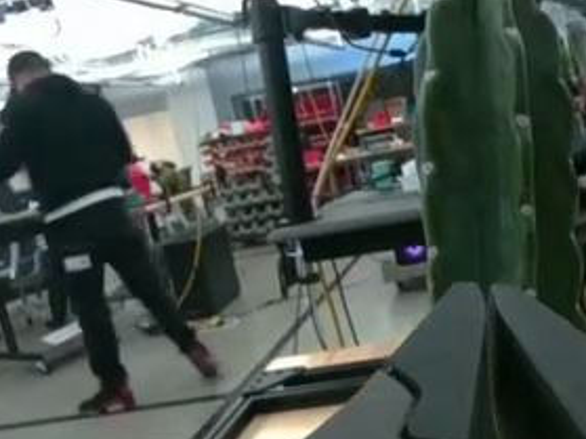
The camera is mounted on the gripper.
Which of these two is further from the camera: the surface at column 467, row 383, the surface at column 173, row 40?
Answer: the surface at column 173, row 40
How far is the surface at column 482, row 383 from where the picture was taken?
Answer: 7.4 cm
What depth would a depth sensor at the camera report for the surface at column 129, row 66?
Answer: 544.3 cm
